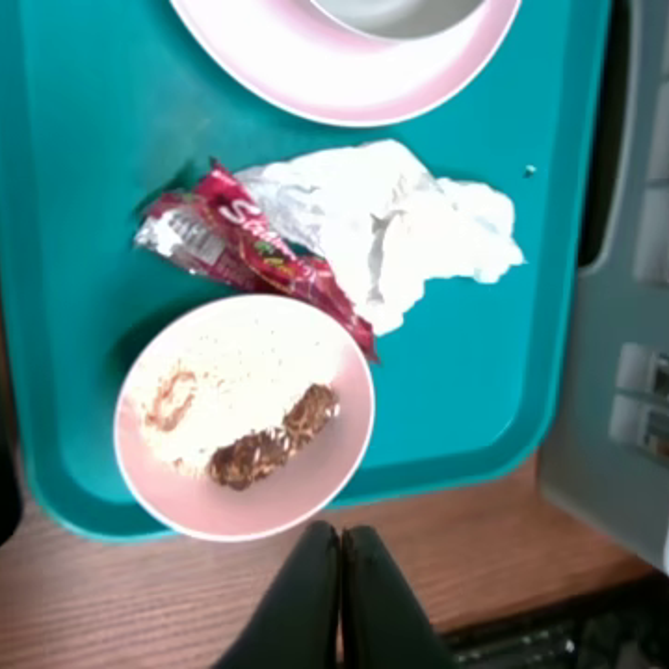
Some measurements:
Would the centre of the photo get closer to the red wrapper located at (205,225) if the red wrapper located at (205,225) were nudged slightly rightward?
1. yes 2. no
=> 1
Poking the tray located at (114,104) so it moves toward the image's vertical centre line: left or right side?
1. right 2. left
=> 2
